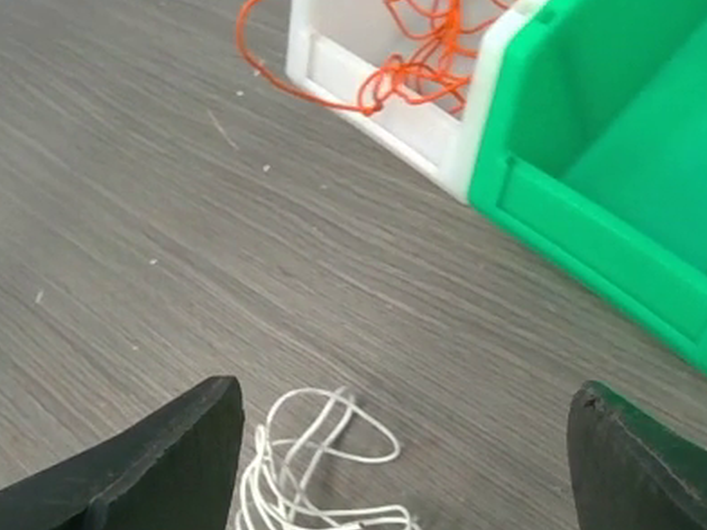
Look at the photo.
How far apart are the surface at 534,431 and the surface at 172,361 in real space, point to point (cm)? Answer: ~17.2cm
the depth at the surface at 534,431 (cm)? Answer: ~28.5cm
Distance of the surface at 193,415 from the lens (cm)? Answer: ~12.3cm
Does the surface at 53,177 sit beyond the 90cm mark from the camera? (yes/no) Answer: No
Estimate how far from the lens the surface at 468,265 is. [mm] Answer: ~327mm
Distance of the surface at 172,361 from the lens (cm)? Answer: ~36.6cm
